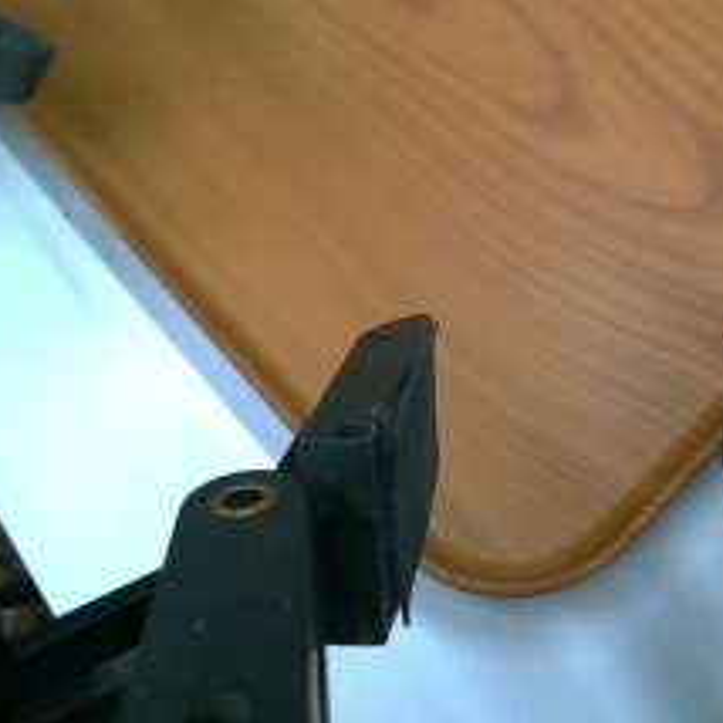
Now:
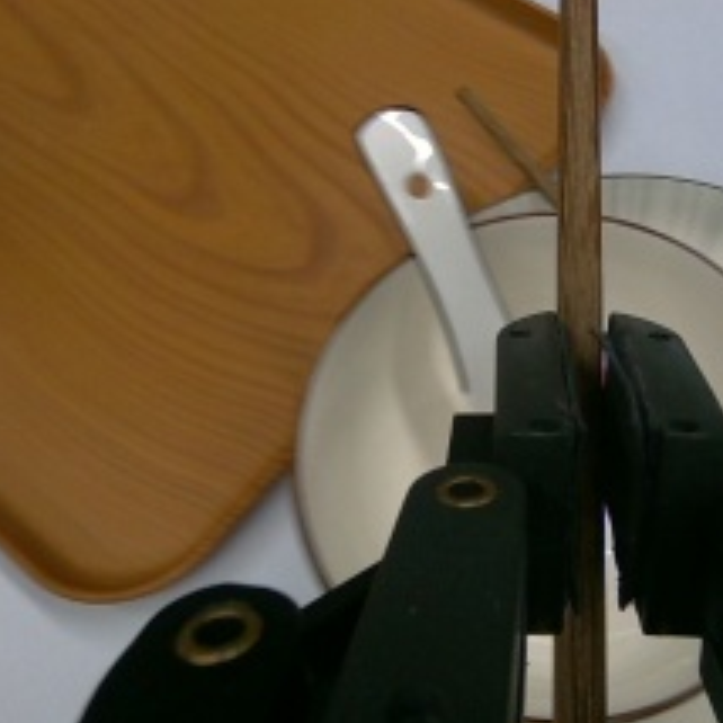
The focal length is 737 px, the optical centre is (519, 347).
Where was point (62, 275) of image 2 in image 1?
[406, 185]
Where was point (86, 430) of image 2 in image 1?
[439, 371]
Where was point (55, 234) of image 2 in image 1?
[398, 139]
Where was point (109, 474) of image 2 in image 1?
[470, 430]
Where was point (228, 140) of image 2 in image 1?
[597, 53]
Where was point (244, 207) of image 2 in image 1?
[623, 130]
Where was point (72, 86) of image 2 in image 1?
out of view
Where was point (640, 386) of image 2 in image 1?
on the gripper
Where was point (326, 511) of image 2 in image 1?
out of view
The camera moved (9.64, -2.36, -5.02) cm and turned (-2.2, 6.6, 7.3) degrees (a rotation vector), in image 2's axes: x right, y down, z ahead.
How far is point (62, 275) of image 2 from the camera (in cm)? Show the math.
Same point in image 1: (406, 185)
Lens distortion: small
Corrected for the turn = (406, 185) rotated by (2.2, -6.6, -7.3) degrees = (293, 172)
Parallax in x = 293 - 62 = 231 px
Pixels from centre = 293 - 519 = -226 px
Depth = (focal length × move right - pixels from centre × move ahead) / parallax = (737 × 9.64 - (-226) × (-5.02)) / 231 = (7104.68 - 1134.52) / 231 = 5970.16 / 231 = 25.8 cm
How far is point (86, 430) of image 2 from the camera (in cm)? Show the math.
Same point in image 1: (439, 371)
Lens distortion: small
Corrected for the turn = (439, 371) rotated by (2.2, -6.6, -7.3) degrees = (354, 359)
Parallax in x = 354 - 86 = 268 px
Pixels from centre = 354 - 519 = -165 px
Depth = (focal length × move right - pixels from centre × move ahead) / parallax = (737 × 9.64 - (-165) × (-5.02)) / 268 = (7104.68 - 828.3) / 268 = 6276.38 / 268 = 23.4 cm
